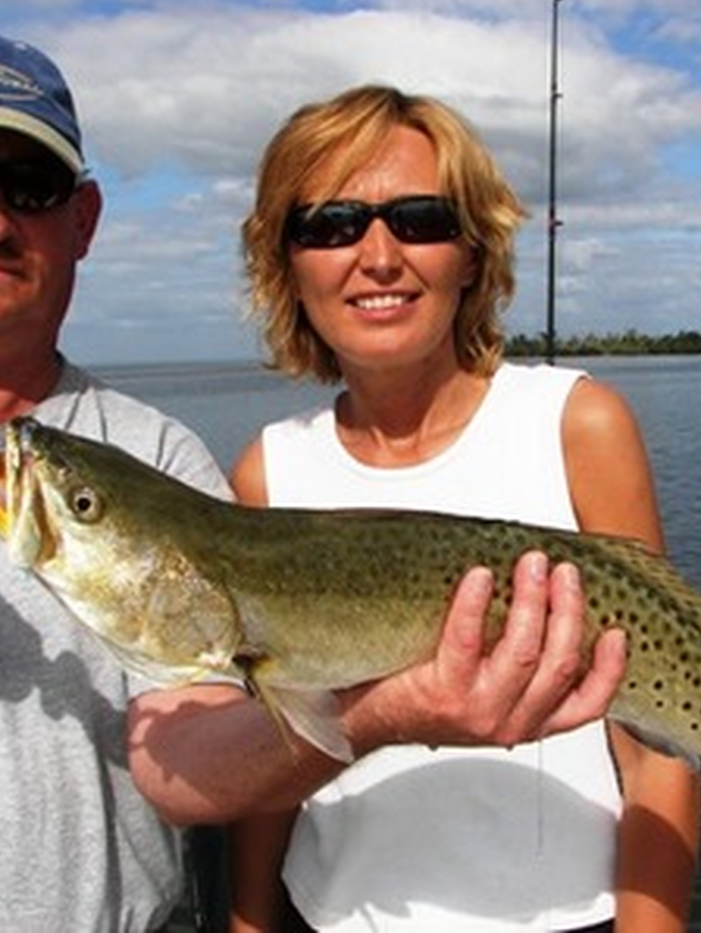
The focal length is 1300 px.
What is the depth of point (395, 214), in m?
1.098
